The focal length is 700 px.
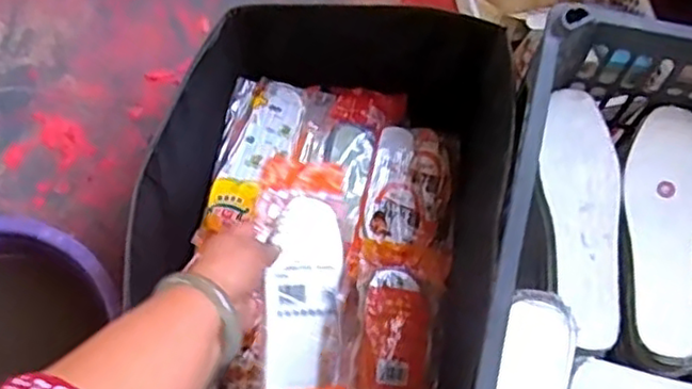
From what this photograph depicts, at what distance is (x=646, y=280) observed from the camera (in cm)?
62.8

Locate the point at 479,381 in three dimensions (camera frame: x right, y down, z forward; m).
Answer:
(0.092, 0.130, 0.486)

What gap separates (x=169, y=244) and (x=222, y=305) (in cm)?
22.3

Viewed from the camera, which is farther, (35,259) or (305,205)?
(35,259)

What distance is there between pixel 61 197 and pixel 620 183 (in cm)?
62.0

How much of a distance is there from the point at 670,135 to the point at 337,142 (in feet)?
1.13

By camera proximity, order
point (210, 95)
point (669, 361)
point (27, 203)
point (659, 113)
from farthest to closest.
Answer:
1. point (27, 203)
2. point (210, 95)
3. point (659, 113)
4. point (669, 361)

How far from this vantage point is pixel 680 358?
59.9 centimetres

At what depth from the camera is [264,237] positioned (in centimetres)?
61.3

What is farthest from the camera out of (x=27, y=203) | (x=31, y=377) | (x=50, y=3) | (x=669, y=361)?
(x=50, y=3)

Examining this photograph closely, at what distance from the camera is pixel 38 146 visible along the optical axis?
0.87 m

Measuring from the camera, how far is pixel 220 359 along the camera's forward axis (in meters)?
0.49

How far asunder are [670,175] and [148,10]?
0.68 meters

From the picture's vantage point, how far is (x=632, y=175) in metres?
0.66

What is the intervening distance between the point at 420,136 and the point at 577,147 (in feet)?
0.71

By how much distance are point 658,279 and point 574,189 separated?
4.21 inches

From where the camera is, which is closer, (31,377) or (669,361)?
(31,377)

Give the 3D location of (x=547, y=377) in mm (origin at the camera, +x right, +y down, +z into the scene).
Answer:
(153, 140, 536)

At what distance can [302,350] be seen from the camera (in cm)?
62.1

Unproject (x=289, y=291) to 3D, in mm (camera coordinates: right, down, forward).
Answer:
(-50, 86, 615)

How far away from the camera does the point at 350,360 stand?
2.396 ft

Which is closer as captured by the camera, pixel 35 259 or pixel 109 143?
pixel 35 259

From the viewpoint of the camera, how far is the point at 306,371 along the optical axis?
625mm
